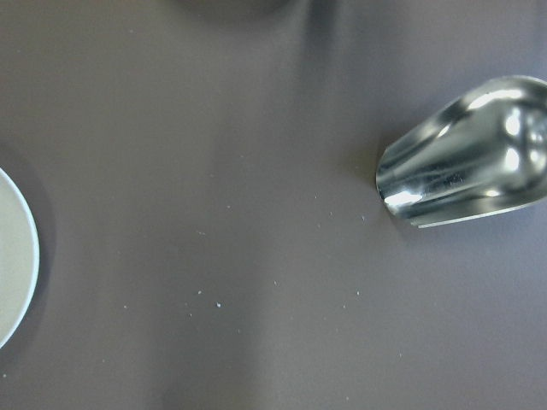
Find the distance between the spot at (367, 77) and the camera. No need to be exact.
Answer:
34 centimeters
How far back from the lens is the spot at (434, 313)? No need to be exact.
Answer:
33 centimeters
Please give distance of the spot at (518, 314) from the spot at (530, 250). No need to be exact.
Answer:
5 centimeters
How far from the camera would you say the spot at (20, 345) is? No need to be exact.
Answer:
34 centimeters
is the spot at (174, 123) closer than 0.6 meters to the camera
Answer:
Yes
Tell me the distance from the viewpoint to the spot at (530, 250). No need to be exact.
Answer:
33 centimeters
